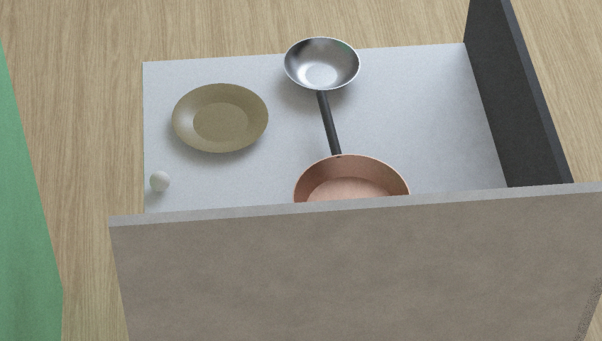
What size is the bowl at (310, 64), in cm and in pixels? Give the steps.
True span ≈ 17.3 cm
Edges: (283, 64), (360, 64)
Apparent span = 360 − 283 = 77 px
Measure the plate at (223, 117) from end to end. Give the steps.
True span ≈ 20.8 cm
Edges: (172, 117), (267, 117)
Apparent span = 267 − 172 = 95 px
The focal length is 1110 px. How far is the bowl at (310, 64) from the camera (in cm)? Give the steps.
Depth = focal length × true span ÷ apparent span = 1110 × 17.3 ÷ 77 = 249.4 cm
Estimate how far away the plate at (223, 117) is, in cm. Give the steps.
Depth = focal length × true span ÷ apparent span = 1110 × 20.8 ÷ 95 = 243.0 cm
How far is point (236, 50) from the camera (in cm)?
387.9
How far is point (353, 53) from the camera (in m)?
2.530
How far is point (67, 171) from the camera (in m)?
3.497
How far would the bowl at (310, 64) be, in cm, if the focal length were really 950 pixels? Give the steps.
Depth = focal length × true span ÷ apparent span = 950 × 17.3 ÷ 77 = 213.4 cm
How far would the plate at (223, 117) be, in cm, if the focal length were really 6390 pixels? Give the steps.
Depth = focal length × true span ÷ apparent span = 6390 × 20.8 ÷ 95 = 1399.1 cm
